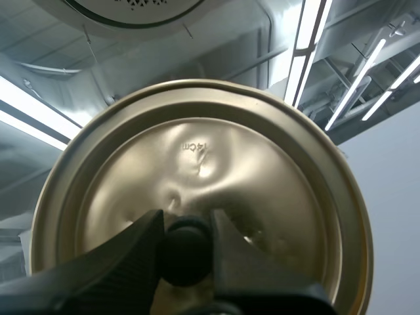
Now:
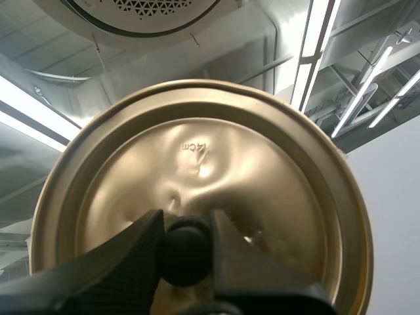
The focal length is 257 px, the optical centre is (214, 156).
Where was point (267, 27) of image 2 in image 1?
[261, 19]
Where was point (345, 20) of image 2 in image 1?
[339, 12]
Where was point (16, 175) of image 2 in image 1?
[7, 170]
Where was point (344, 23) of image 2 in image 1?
[339, 15]
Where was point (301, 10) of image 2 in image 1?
[295, 2]
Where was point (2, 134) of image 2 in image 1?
out of view
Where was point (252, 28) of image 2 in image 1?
[246, 20]
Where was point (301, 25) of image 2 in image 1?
[295, 17]
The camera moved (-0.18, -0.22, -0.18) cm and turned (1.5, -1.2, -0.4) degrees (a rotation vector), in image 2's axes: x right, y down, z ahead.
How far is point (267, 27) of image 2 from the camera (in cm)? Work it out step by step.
Match in image 1: (261, 19)
Lens distortion: small
With the camera's turn undone = (261, 19) rotated by (-1.5, 1.2, 0.4) degrees = (267, 27)
Disparity in x = 267 − 267 = 0 px, too small to triangulate
Depth ≈ 181.0 cm
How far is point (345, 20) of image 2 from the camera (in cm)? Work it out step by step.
Match in image 1: (339, 12)
Lens distortion: small
With the camera's turn undone = (339, 12) rotated by (-1.5, 1.2, 0.4) degrees = (345, 20)
Disparity in x = 345 − 345 = 0 px, too small to triangulate
Depth ≈ 200.8 cm
